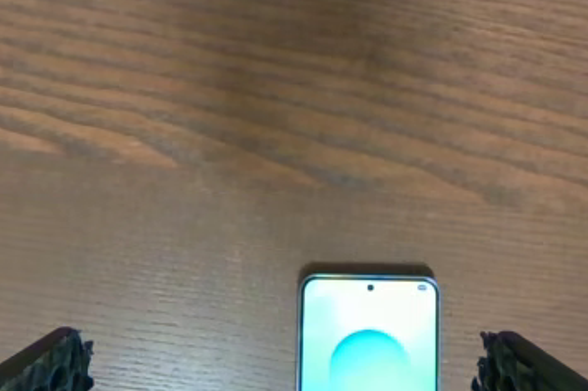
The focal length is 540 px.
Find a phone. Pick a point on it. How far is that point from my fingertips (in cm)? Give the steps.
Where the fingertips would meet: at (277, 362), depth ≈ 9.5 cm
Phone: at (368, 370), depth ≈ 26.2 cm
Ahead = object depth - fingertip depth = 26.2 - 9.5 = 16.7 cm
Right of the fingertips ≈ 4.3 cm
Down from the fingertips ≈ 6.3 cm
Straight-line distance = sqrt(ahead^2 + right^2 + down^2) = sqrt(16.7^2 + 4.3^2 + 6.3^2) = 18.4 cm
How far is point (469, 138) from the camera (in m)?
0.285
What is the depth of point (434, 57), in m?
0.289
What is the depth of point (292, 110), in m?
0.282
